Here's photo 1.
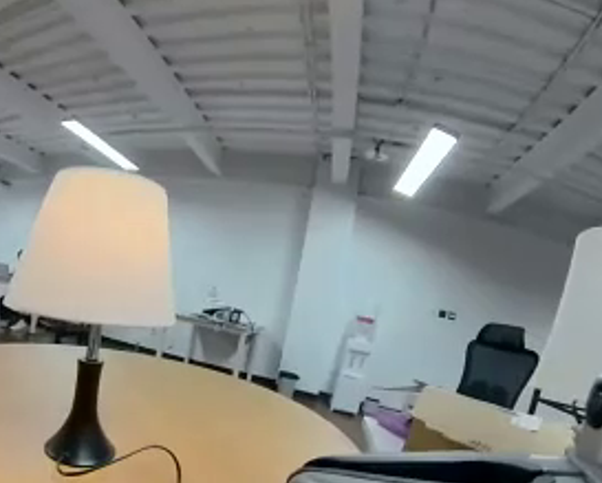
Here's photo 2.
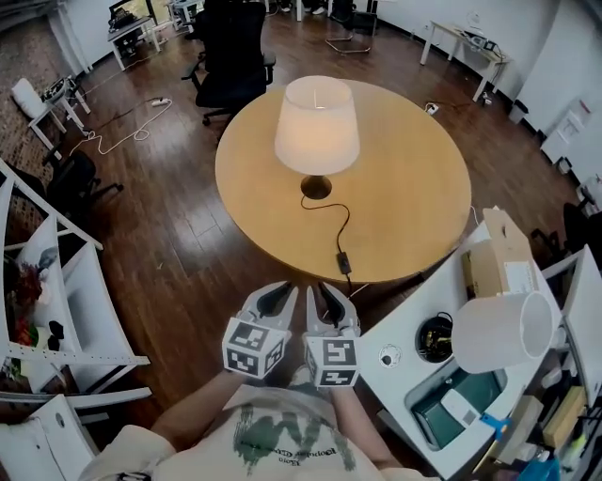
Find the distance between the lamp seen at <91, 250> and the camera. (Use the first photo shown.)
The depth is 0.29 m.
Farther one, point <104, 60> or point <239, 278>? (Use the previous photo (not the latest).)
Point <239, 278> is farther.
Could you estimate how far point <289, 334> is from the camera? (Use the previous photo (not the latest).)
About 3.93 m from the camera.
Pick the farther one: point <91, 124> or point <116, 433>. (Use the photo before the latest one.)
My answer is point <91, 124>.
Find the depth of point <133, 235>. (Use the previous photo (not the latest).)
About 0.33 m from the camera.
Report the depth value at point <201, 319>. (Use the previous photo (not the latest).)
Its depth is about 3.23 m.
